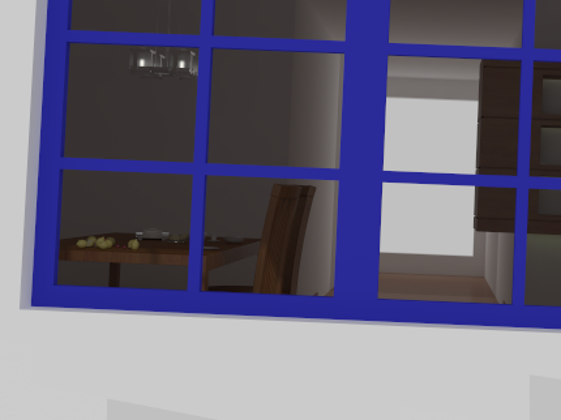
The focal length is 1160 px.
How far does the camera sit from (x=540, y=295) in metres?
7.99

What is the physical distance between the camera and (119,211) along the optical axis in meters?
8.38

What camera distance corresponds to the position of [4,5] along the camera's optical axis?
10.1 feet

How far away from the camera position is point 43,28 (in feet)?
10.2

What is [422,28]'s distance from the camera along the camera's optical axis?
10102 mm

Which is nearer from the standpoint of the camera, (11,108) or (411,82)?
(11,108)

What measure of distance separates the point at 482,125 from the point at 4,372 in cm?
511

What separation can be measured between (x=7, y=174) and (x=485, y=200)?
5039mm

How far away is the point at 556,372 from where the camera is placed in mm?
2887

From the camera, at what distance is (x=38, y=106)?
10.2ft

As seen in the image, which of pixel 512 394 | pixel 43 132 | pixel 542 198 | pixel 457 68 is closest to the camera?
pixel 512 394

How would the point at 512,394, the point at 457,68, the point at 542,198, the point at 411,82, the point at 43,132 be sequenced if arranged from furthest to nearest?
1. the point at 411,82
2. the point at 457,68
3. the point at 542,198
4. the point at 43,132
5. the point at 512,394

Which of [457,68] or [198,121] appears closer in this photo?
[198,121]

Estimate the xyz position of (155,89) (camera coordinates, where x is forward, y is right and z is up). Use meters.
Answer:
(8.33, -0.87, 0.86)

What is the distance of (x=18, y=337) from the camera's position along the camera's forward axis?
3070 mm

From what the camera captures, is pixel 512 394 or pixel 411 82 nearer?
pixel 512 394

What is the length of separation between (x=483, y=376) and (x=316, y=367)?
0.42 metres

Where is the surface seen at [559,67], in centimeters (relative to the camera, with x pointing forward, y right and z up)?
(758, 186, 96)

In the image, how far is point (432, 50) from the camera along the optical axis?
118 inches

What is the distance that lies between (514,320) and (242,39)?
1.03 metres

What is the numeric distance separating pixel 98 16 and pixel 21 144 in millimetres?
5486

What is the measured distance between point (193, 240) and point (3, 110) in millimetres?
589

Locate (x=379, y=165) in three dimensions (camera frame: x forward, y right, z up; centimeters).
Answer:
(302, 26, 12)
